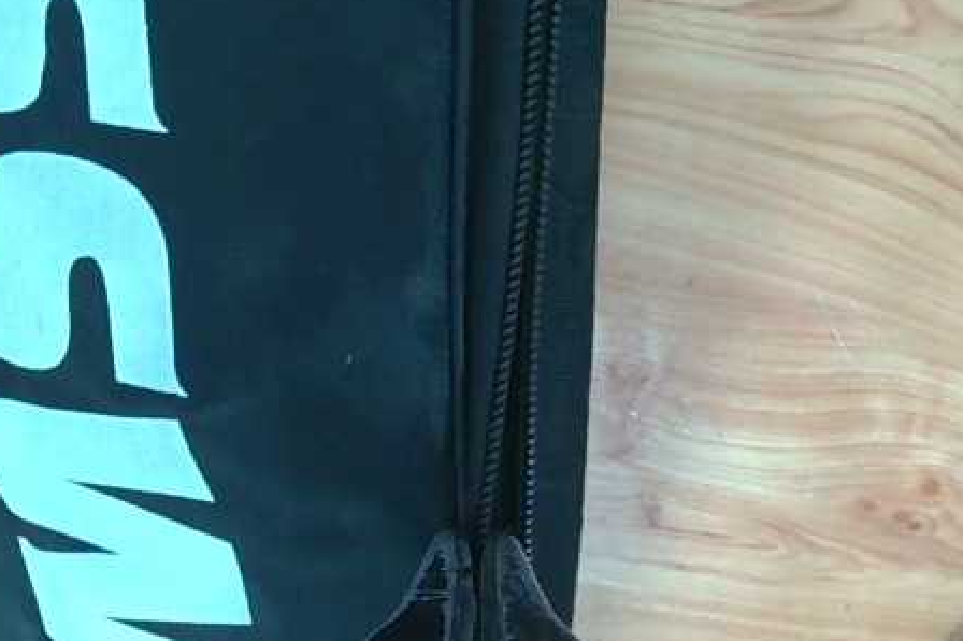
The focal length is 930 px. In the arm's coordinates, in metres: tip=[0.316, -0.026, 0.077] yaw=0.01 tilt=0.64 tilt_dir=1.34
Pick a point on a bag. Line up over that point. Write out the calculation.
Bag: at (123, 183)
Going straight down, the gripper lands at: (435, 458)
Gap right in the picture ≈ -0.061 m
Gap up in the picture ≈ 0.056 m
Picture right, in the arm's axes = (cos(yaw), sin(yaw)) = (cos(0.01), sin(0.01)) = (1.000, 0.010)
Picture up, in the arm's axes = (-sin(yaw), cos(yaw)) = (-0.010, 1.000)
Move = gap right * picture right + gap up * picture up = -0.061 * (1.000, 0.010) + 0.056 * (-0.010, 1.000) = (-0.062, 0.055) m
New position = tip + move = (0.316, -0.026) + (-0.062, 0.055) = (0.254, 0.029) m
Length of the move = sqrt((-0.062)^2 + 0.055^2) = 0.083 m
Lined up before moving (within 0.02 m)? 0.083 >= 0.02, so no
